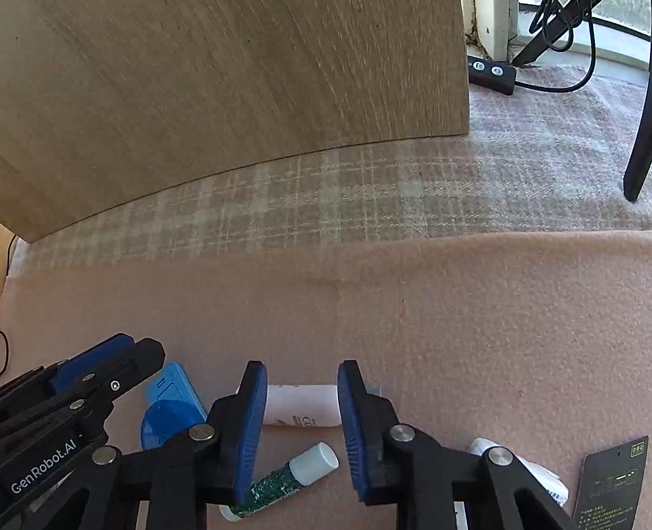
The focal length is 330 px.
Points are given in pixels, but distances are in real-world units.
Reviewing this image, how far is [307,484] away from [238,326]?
9.6 cm

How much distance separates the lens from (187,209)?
0.229 metres

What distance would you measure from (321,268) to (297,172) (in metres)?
0.071

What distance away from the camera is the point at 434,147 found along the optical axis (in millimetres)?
185

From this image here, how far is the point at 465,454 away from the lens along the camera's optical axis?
0.225 feet

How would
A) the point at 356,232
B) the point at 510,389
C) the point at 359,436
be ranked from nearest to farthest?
1. the point at 359,436
2. the point at 510,389
3. the point at 356,232

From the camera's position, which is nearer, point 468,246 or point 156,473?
point 156,473

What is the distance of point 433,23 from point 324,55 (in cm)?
6.4

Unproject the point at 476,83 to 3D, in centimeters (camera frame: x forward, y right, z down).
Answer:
(19.3, 11.1, -13.3)

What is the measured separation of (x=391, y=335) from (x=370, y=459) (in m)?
0.087

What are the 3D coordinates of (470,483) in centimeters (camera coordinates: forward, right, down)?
(6.1, 3.7, 5.2)

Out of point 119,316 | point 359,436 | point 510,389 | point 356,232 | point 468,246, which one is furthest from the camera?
point 119,316

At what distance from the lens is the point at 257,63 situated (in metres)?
0.162

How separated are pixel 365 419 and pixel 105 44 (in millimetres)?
239

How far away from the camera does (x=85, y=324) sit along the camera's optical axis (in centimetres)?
22.8

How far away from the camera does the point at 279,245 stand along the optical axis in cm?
19.1

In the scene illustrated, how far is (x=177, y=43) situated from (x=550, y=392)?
27.0cm

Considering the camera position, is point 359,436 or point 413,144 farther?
point 413,144

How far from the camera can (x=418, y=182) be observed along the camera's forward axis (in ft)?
0.590

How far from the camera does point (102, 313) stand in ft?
0.733

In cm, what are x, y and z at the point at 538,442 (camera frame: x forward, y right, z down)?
(11.3, 10.2, 8.0)

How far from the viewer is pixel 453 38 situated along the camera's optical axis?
0.138 meters

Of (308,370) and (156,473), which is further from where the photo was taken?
(308,370)
